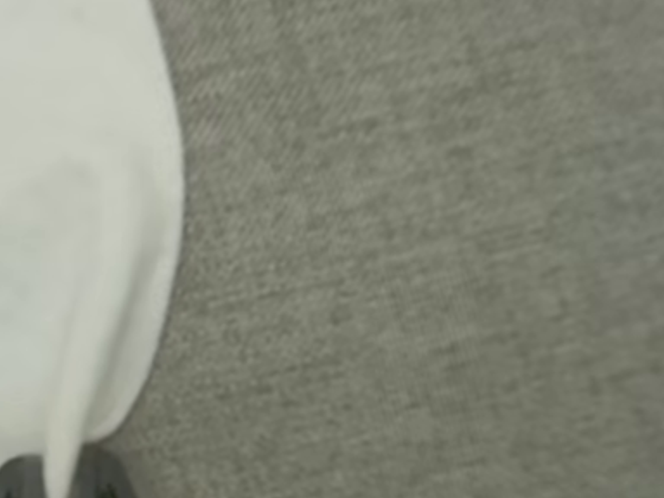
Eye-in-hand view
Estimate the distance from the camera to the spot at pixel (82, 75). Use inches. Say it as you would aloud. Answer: Four inches.
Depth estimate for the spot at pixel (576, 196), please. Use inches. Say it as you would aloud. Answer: Five inches.
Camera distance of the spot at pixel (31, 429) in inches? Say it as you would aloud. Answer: Four inches.
